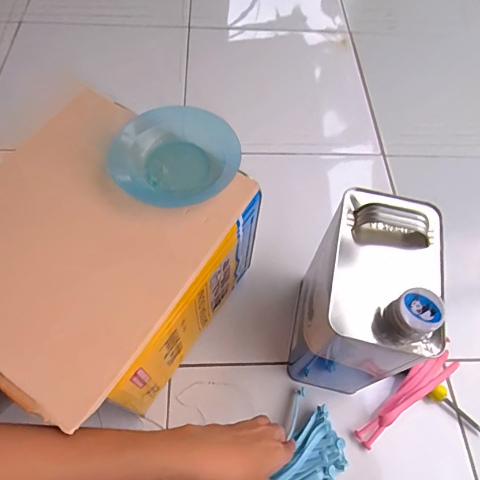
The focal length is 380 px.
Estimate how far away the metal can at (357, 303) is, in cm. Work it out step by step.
Opposite edges: (351, 187), (351, 394)
Physical span ≈ 25.4 cm
Apparent span = 394 - 187 = 207 px
Depth = focal length · physical span / apparent span = 380 · 25.4 / 207 = 46.6 cm
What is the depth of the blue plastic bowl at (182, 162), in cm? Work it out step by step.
Opposite edges: (106, 156), (241, 156)
Physical span ≈ 14.1 cm
Apparent span = 241 - 106 = 135 px
Depth = focal length · physical span / apparent span = 380 · 14.1 / 135 = 39.7 cm
